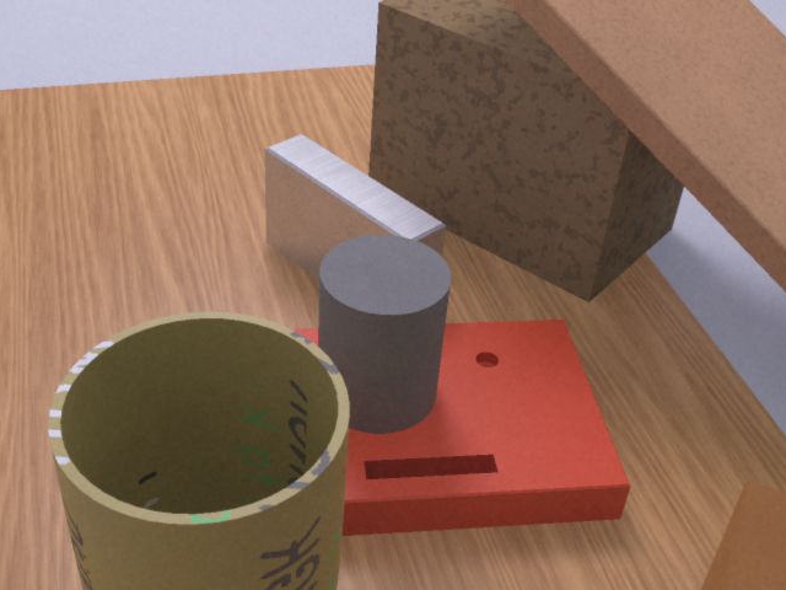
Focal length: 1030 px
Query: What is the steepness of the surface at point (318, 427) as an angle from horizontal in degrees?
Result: 90 degrees
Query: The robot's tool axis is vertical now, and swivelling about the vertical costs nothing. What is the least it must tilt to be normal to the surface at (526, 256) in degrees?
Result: 90 degrees
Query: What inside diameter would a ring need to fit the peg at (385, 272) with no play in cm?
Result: 3.1 cm
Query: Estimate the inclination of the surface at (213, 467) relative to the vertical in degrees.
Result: 1 degree
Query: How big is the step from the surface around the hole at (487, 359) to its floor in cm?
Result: 0.4 cm
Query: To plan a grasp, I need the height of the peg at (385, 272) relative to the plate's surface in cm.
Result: 3.9 cm
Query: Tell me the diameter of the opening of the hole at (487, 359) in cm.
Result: 0.6 cm
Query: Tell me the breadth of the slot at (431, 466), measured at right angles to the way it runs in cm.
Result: 0.6 cm
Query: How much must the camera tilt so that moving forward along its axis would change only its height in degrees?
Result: 51 degrees
